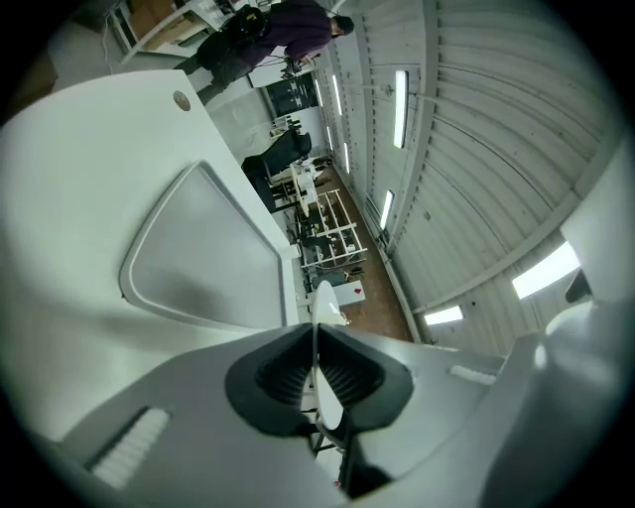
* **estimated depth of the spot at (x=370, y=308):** 293 centimeters
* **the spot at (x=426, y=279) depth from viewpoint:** 220 centimeters
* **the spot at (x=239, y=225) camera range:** 25 centimeters
